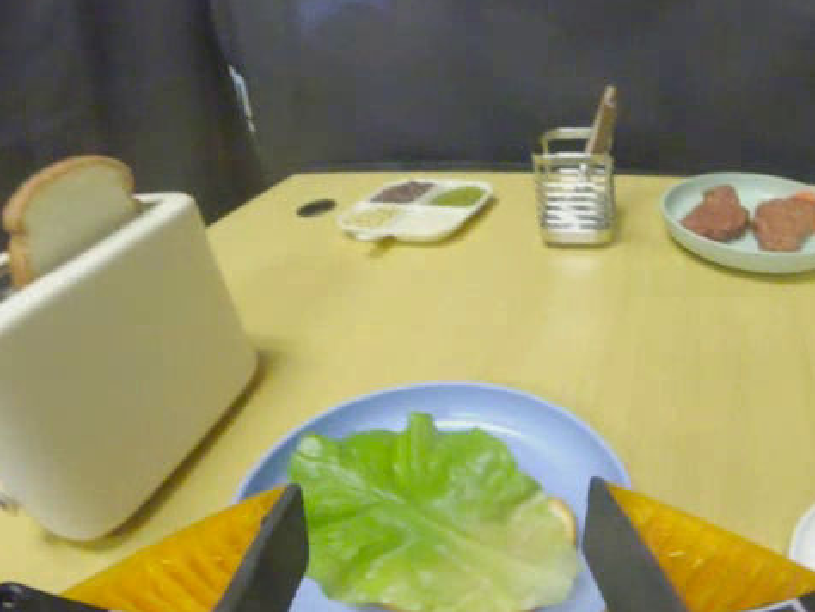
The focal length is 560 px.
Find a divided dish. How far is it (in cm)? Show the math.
Pixel: (418, 210)
Edge pixels: (343, 211), (482, 211)
Size in the image = 482 - 343 = 139 px
Actual size ~ 17.5 cm
Distance = focal length * actual size / size in the image = 560 * 17.5 / 139 = 70.5 cm
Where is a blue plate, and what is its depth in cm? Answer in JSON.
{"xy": [542, 437], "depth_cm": 30.9}
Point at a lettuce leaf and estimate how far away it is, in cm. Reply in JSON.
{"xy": [425, 516], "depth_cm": 25.1}
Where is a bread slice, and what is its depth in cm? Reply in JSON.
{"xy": [563, 514], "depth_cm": 24.9}
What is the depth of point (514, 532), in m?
0.242
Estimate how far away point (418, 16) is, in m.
0.812
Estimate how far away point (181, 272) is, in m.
0.325
